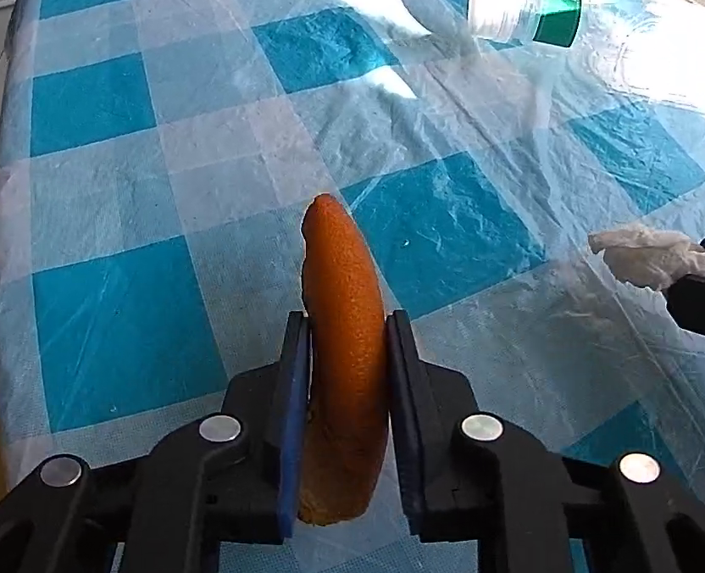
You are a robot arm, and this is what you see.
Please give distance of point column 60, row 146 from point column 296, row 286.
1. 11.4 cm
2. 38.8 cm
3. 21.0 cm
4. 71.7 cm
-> 1
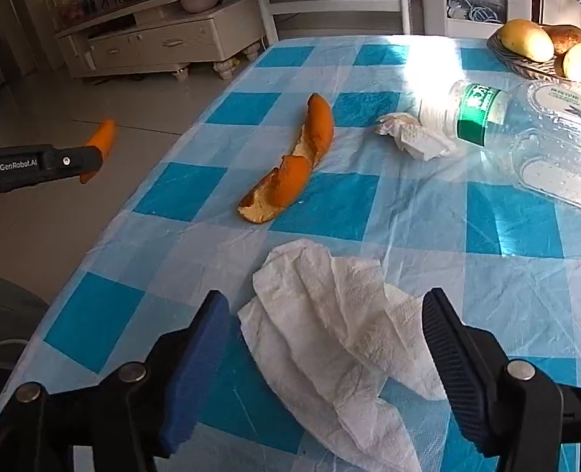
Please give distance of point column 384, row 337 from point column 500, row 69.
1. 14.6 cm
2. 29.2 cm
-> 2
